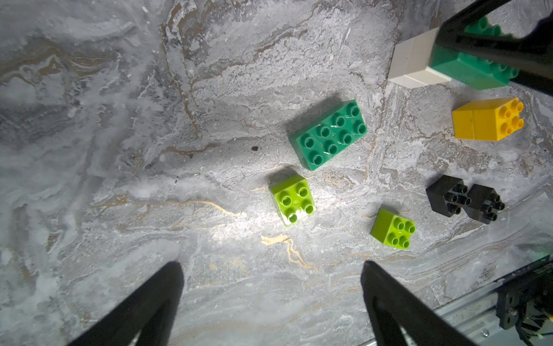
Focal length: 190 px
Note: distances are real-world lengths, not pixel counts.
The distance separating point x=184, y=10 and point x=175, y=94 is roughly 2.2 in.
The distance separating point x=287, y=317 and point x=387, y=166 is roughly 7.2 in.
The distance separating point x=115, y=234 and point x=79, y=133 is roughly 2.9 in.
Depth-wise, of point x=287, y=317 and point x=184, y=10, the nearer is point x=184, y=10.
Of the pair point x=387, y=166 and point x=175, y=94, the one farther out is point x=387, y=166.
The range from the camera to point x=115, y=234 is 5.9 in.
